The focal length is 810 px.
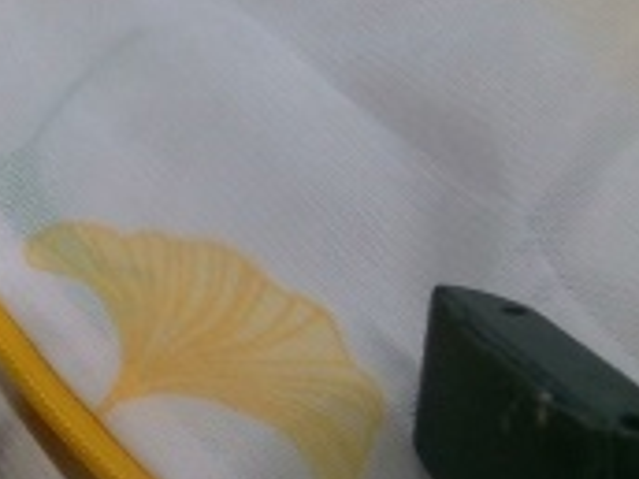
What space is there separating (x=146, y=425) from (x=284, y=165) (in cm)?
4.6

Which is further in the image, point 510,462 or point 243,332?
point 243,332

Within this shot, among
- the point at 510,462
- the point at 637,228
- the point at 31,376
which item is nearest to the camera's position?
the point at 510,462

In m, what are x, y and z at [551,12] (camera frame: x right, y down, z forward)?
(0.037, -0.037, 0.148)

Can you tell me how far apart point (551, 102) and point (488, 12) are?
0.065 ft

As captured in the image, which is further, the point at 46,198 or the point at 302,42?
the point at 302,42

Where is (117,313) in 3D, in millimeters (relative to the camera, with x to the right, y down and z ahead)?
(-28, 10, 108)

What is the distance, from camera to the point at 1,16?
130 mm

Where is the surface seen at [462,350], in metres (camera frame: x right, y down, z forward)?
(0.014, 0.011, 0.086)

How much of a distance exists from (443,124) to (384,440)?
5.6 centimetres

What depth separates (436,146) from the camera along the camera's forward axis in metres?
0.131

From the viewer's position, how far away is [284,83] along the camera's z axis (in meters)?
0.133

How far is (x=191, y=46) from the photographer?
133 millimetres

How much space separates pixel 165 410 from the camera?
0.101 meters

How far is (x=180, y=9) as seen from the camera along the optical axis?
137 millimetres

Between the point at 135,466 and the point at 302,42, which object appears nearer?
the point at 135,466

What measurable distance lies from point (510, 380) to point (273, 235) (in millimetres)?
48

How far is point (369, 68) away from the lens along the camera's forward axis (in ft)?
0.448

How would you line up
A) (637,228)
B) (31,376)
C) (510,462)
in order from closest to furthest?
(510,462) → (31,376) → (637,228)

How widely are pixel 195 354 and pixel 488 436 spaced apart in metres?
0.041

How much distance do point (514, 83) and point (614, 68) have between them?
0.65 inches

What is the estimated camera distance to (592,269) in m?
0.124

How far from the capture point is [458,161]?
13.0 cm
